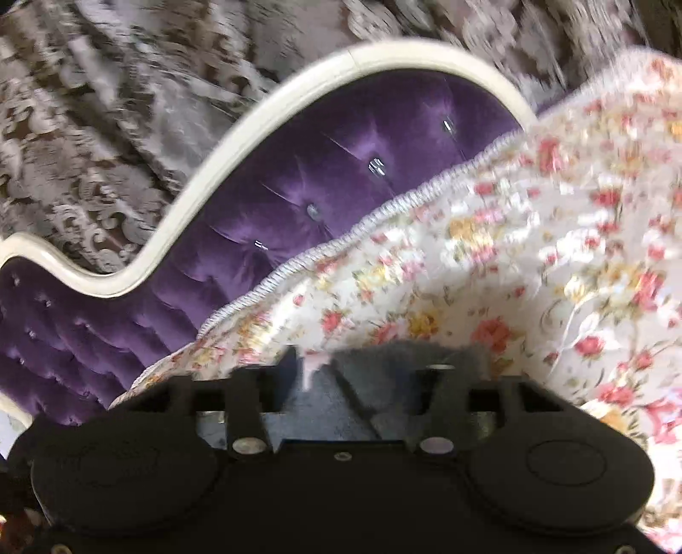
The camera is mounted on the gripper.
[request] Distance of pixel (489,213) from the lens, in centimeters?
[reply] 23.1 cm
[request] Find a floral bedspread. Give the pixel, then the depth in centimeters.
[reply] (532,255), 17.6 cm
